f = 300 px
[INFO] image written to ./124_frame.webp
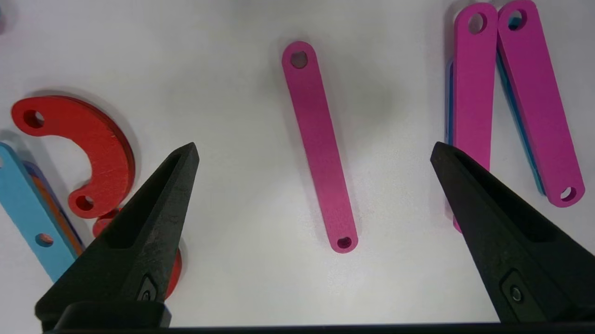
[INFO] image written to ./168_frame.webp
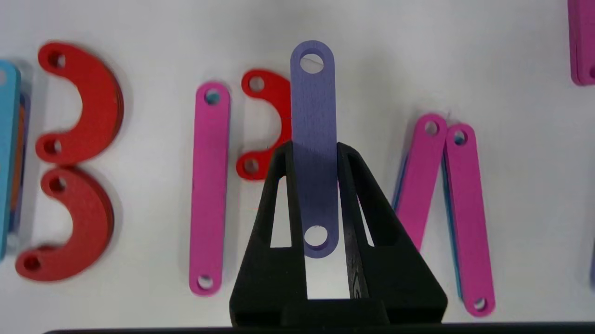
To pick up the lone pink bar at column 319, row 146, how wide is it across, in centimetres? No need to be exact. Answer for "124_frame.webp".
2 cm
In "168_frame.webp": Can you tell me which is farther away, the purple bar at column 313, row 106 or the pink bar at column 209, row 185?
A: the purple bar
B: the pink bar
B
